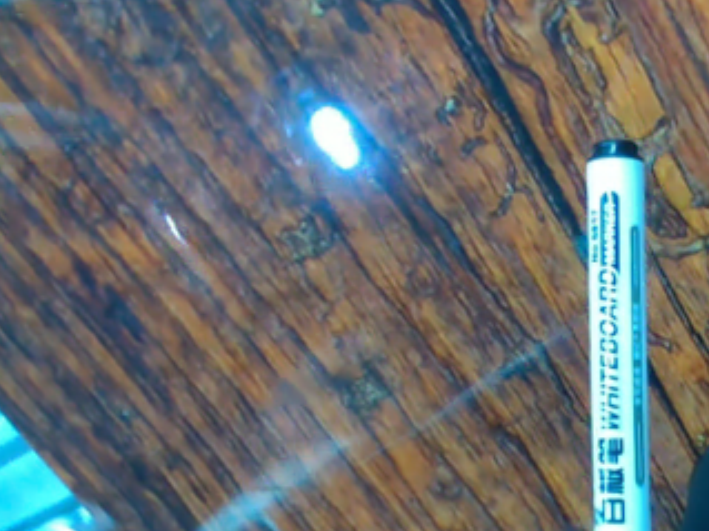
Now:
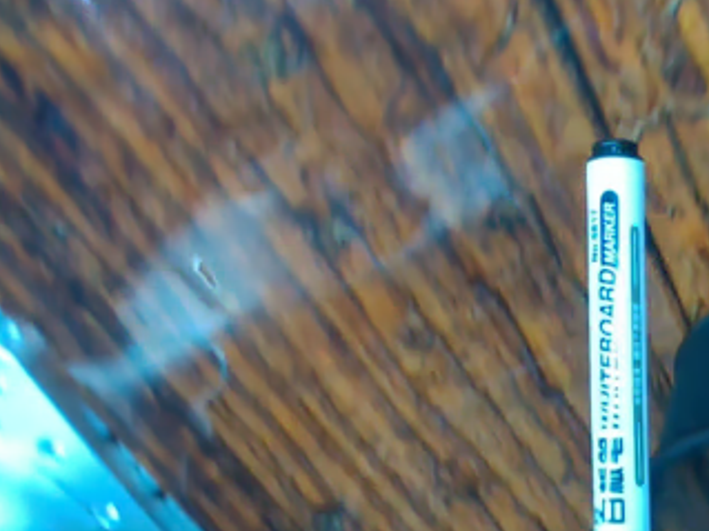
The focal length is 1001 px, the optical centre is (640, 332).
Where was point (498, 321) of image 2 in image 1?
[520, 465]
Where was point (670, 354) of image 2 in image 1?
[683, 484]
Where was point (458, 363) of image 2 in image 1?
[486, 511]
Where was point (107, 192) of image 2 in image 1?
[167, 374]
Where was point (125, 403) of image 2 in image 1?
out of view
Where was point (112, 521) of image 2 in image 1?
out of view
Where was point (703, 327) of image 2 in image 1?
out of view
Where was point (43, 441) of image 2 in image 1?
out of view
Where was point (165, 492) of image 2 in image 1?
out of view
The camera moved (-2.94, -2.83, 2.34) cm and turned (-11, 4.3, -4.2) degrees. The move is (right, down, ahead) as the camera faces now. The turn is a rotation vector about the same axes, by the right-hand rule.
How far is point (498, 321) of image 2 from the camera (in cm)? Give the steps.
Same point in image 1: (520, 465)
Lens distortion: small
Corrected for the turn = (520, 465) rotated by (11, -4.3, 4.2) degrees = (441, 261)
Shift in y = 261 - 321 = -60 px
Pixels from centre = 261 - 332 = -71 px
Depth = (focal length × move down - pixels from centre × move ahead) / shift = (1001 × (-2.83) - (-71) × 2.34) / (-60) = (-2832.83 - (-166.14)) / (-60) = -2666.69 / (-60) = 44.4 cm
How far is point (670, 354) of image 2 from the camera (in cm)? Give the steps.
Same point in image 1: (683, 484)
Lens distortion: small
Corrected for the turn = (683, 484) rotated by (11, -4.3, 4.2) degrees = (604, 291)
Shift in x = 604 - 670 = -66 px
Pixels from centre = 604 - 640 = -36 px
Depth = (focal length × move right - pixels from centre × move ahead) / shift = (1001 × (-2.94) - (-36) × 2.34) / (-66) = (-2942.94 - (-84.24)) / (-66) = -2858.7 / (-66) = 43.3 cm
